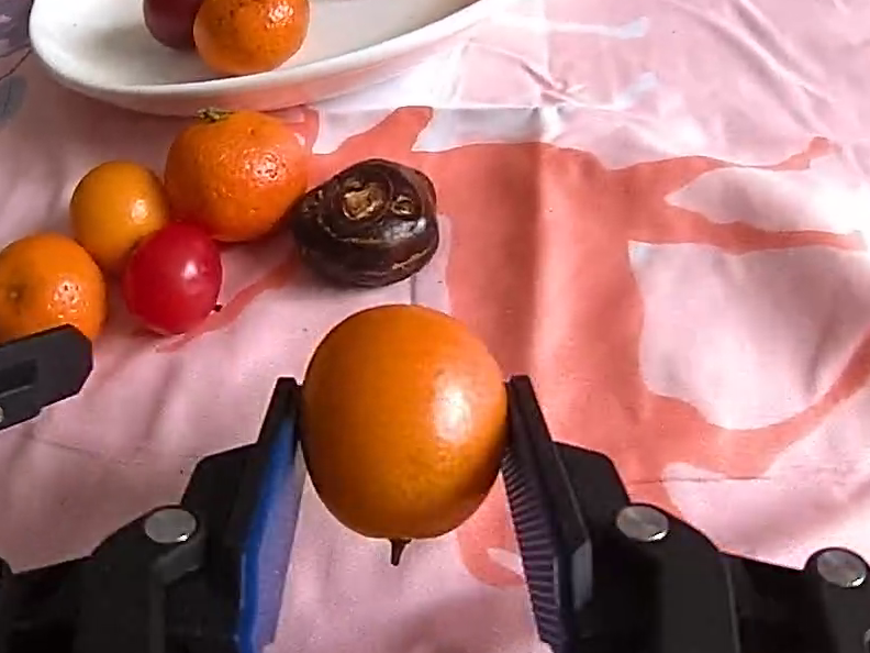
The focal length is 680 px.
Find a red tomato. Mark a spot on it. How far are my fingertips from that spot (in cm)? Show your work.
Where the fingertips would meet: at (413, 413), depth ≈ 12.9 cm
Red tomato: at (176, 265), depth ≈ 18.3 cm
Forward = object depth − fingertip depth = 18.3 − 12.9 = 5.4 cm
Right of the fingertips ≈ -6.6 cm
Down from the fingertips ≈ -2.6 cm
Distance = √(forward² + right² + down²) = √(5.4² + (-6.6)² + (-2.6)²) = 8.9 cm
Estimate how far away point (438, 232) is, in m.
0.197
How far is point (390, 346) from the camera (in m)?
0.107
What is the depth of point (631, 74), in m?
0.241
